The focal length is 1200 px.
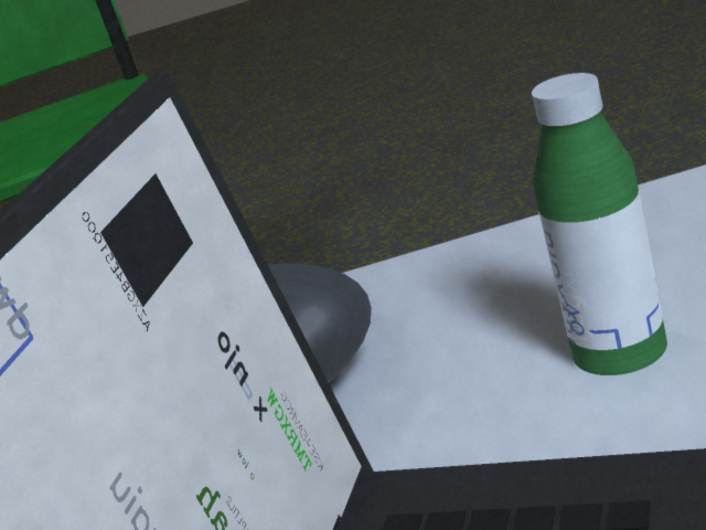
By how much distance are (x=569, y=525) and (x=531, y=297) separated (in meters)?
0.215

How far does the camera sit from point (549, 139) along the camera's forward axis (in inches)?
21.31

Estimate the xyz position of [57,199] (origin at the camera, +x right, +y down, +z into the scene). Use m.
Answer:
(-0.095, -0.021, 0.390)

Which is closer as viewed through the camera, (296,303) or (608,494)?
(608,494)

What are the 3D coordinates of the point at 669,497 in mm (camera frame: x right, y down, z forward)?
(125, 92, 472)

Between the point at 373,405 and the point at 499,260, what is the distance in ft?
0.497

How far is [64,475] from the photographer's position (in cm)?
35.8

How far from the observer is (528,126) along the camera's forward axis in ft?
9.256

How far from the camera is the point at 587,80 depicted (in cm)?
53.8

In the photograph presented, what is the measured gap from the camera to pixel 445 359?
637 millimetres

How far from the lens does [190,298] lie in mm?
444

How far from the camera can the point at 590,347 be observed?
57.7 cm

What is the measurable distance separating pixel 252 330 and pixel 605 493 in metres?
0.158

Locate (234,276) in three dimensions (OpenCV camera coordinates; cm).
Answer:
(-4.7, 0.5, 47.7)

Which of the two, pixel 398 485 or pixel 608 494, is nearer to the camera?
pixel 608 494

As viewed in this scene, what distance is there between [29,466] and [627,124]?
245.6 cm

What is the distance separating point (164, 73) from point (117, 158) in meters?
0.060

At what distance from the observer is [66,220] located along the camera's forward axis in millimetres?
390

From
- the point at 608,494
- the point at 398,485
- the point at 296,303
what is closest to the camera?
the point at 608,494

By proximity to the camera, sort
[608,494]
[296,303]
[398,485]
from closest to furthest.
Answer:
[608,494] → [398,485] → [296,303]

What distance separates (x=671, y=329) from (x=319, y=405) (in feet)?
0.648

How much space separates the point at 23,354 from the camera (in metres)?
0.356
